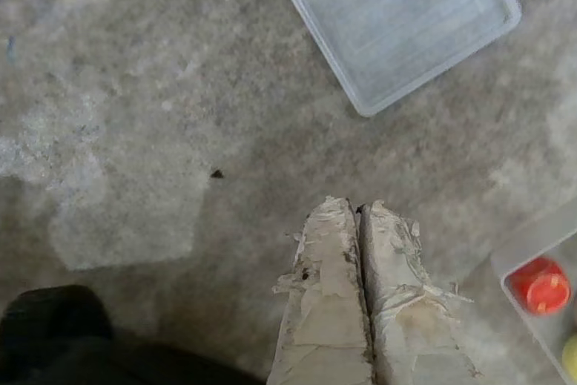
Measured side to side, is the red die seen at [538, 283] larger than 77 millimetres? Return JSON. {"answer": false}
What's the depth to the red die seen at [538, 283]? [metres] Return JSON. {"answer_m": 0.501}
